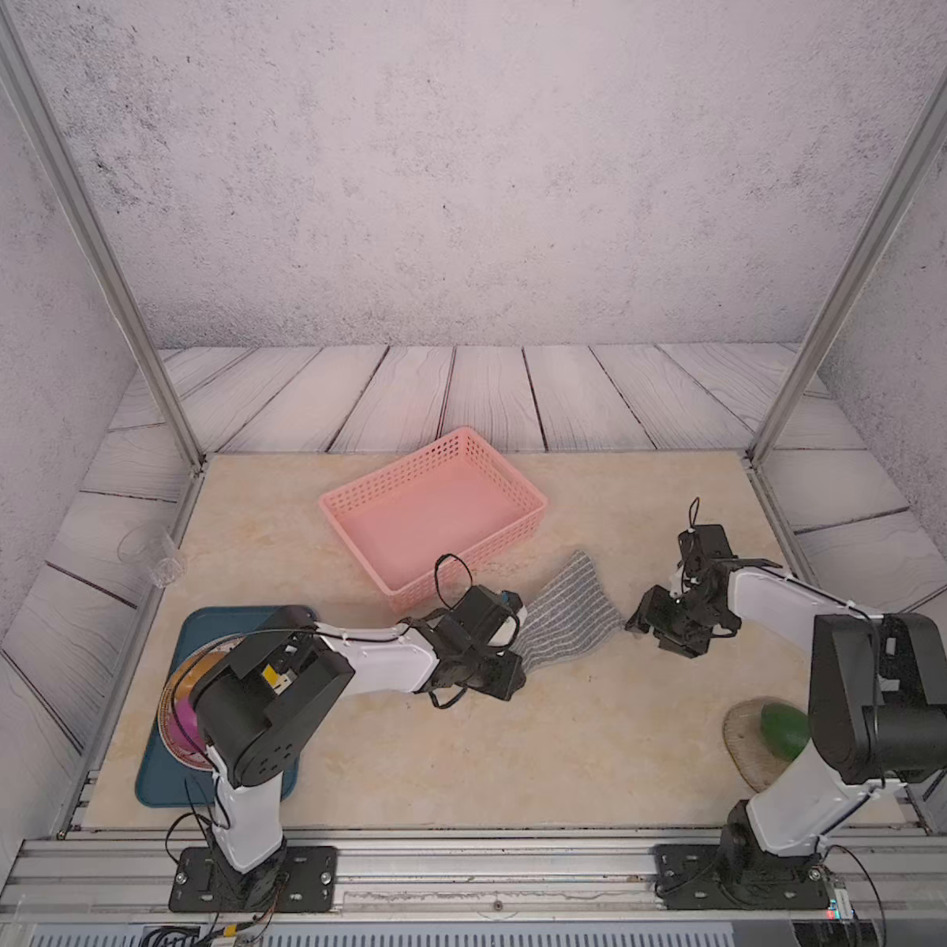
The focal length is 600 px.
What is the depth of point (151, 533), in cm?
102.3
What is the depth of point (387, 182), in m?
0.87
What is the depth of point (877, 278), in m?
0.93
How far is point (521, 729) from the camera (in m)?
0.87
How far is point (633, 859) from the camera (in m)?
0.76
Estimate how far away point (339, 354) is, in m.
1.09
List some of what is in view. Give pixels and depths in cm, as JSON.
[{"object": "grey striped square dishcloth", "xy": [567, 608], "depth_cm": 93.0}, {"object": "front aluminium rail", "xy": [881, 878], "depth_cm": 75.7}, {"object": "pink plastic basket", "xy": [455, 496], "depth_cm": 114.3}, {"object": "green fruit", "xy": [782, 726], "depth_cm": 85.9}, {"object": "teal tray mat", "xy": [290, 761], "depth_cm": 51.5}, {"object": "patterned plate", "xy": [180, 746], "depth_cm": 81.6}]
